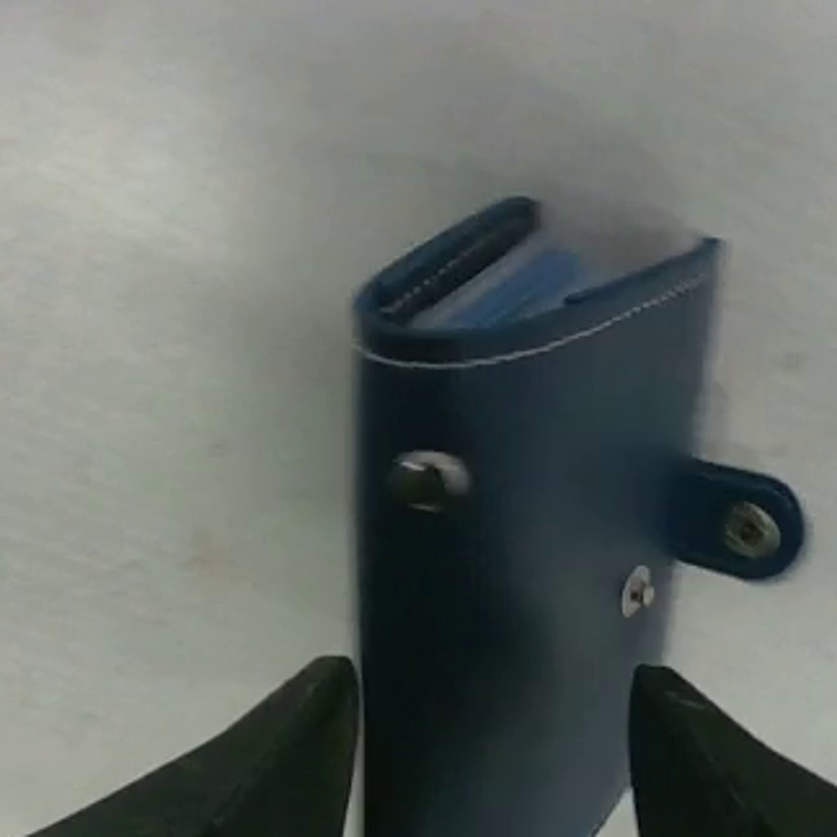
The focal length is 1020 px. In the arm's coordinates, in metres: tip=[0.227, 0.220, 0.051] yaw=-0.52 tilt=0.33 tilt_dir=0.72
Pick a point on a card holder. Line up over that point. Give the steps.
Card holder: pixel (520, 608)
Spot straight below the gripper: (491, 680)
Offset right in the image ≈ 0.004 m
Offset up in the image ≈ 0.014 m
Image right, in the arm's axes = (cos(yaw), sin(yaw)) = (cos(-0.52), sin(-0.52)) = (0.868, -0.497)
Image up, in the arm's axes = (-sin(yaw), cos(yaw)) = (0.497, 0.868)
Move = offset right · image right + offset up · image up = 0.004 · (0.868, -0.497) + 0.014 · (0.497, 0.868) = (0.010, 0.010) m
Goal = tip + move = (0.227, 0.220) + (0.010, 0.010) = (0.237, 0.230) m
Distance to move = √(0.010² + 0.010²) = 0.014 m
Already lined up (within 0.02 m)? 0.014 < 0.02, so yes
